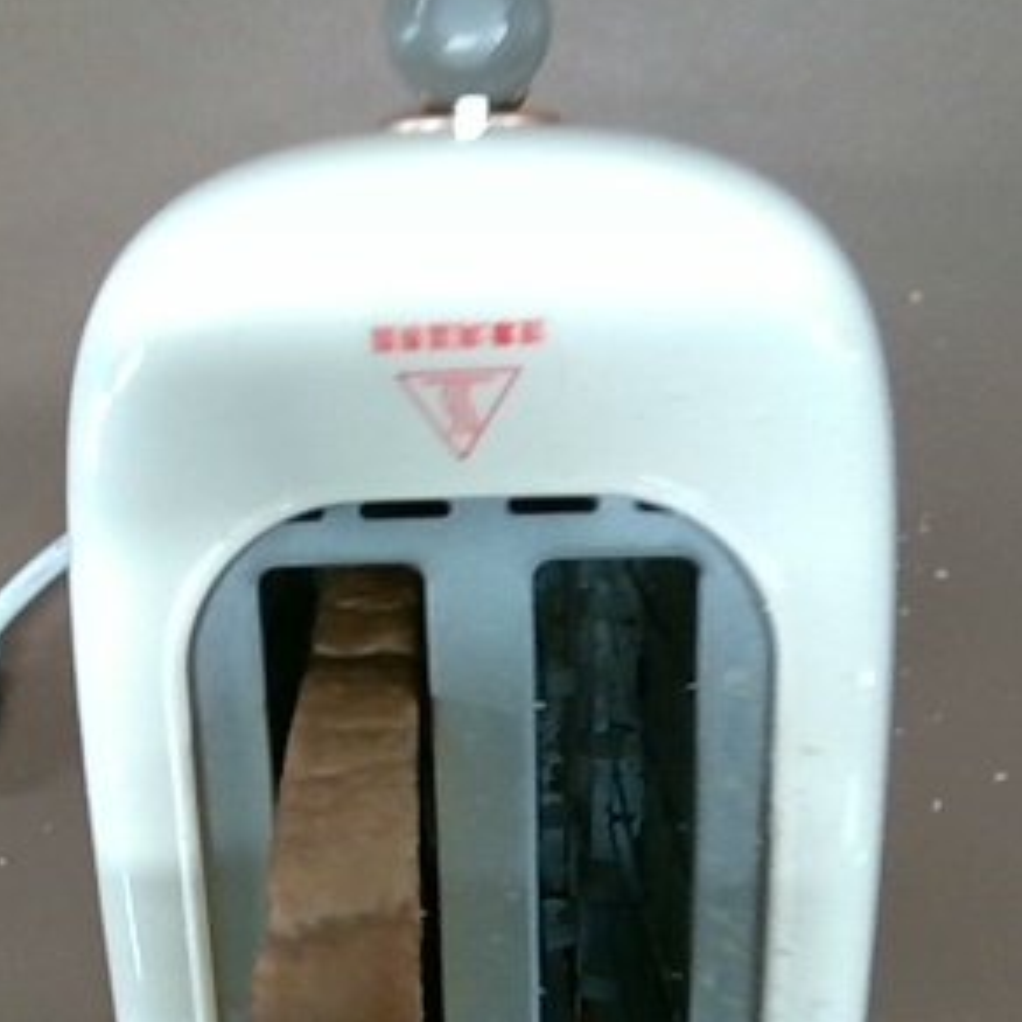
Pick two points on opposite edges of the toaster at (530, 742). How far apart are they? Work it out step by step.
Real span ≈ 12.4 cm
Edge pixels: (85, 742), (883, 742)
Span in pixels = 883 - 85 = 798 px
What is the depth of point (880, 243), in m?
0.34
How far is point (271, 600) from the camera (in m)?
0.21
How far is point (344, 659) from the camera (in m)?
0.22
